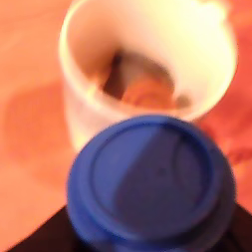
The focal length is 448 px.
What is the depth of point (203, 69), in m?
0.23
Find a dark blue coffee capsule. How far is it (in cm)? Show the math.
Position in the image: (149, 186)
Edge pixels: (93, 137), (207, 251)
Span in the image = sqrt((207 - 93)^2 + (251 - 137)^2) = 161 px
Actual span: about 3.4 cm
Depth = focal length * actual span / span in the image = 448 * 3.4 / 161 = 9.5 cm
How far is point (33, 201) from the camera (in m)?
0.25
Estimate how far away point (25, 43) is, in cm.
29.6
